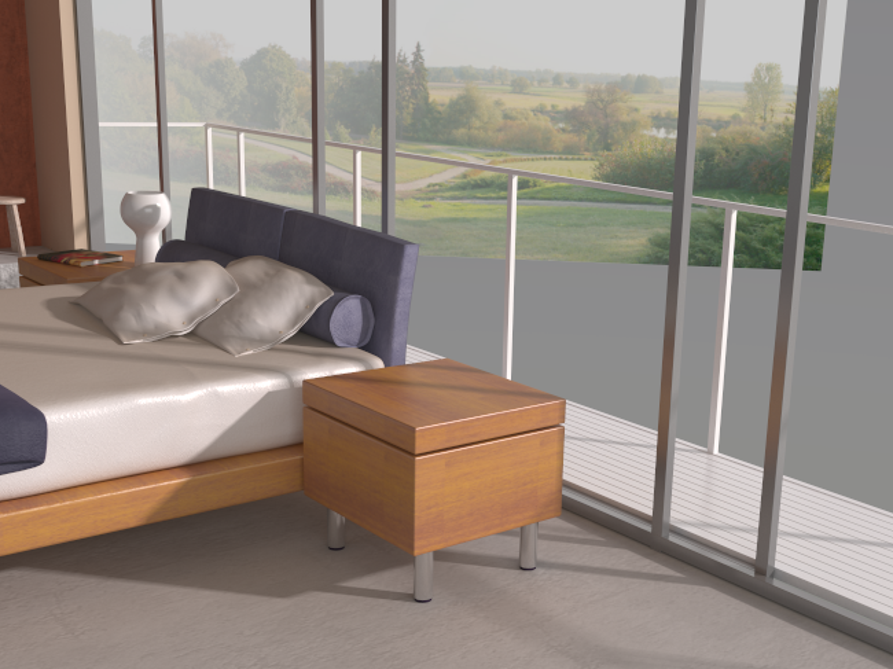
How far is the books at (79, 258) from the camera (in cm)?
570.4
